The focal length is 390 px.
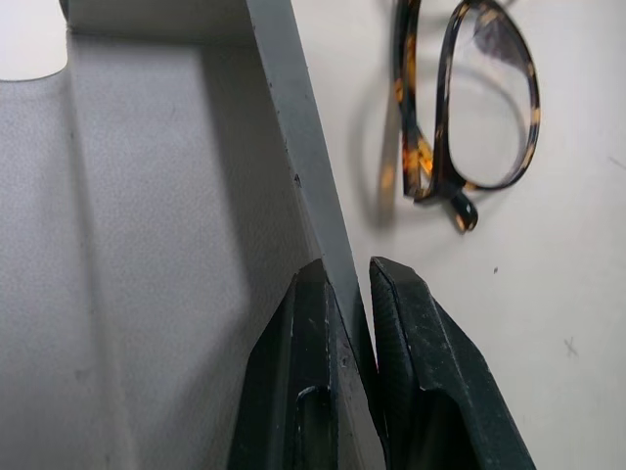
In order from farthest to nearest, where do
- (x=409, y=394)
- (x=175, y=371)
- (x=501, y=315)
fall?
(x=501, y=315)
(x=175, y=371)
(x=409, y=394)

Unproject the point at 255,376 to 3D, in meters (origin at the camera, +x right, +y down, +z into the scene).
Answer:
(-0.009, 0.023, 0.064)

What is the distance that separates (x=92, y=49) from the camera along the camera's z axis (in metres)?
0.112

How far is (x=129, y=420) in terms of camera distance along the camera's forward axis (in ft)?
0.287

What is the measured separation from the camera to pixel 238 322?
9.8 centimetres

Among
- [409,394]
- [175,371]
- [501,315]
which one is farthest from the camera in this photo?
[501,315]

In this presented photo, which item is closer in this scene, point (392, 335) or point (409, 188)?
point (392, 335)

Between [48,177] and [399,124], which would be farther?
[399,124]

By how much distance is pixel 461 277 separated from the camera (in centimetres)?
12.1

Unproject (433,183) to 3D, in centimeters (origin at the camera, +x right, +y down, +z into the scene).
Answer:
(3.7, -1.6, 11.9)

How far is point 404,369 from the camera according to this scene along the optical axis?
2.49 inches

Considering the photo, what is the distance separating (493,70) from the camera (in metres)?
0.132

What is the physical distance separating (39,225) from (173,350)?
0.151 ft

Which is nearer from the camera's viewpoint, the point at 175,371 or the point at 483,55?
the point at 175,371

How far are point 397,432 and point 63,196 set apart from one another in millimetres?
96

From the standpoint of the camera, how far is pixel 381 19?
13.1 cm

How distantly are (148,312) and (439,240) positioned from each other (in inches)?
3.40

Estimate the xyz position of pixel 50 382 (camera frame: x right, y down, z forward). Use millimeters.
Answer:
(-59, 33, 87)

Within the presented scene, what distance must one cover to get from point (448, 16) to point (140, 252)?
0.413 ft

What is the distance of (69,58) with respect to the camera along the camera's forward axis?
11.0 centimetres

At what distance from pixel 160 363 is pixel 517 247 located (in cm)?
11.0

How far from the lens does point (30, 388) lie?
86 millimetres

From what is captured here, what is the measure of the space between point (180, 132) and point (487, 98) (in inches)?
3.93
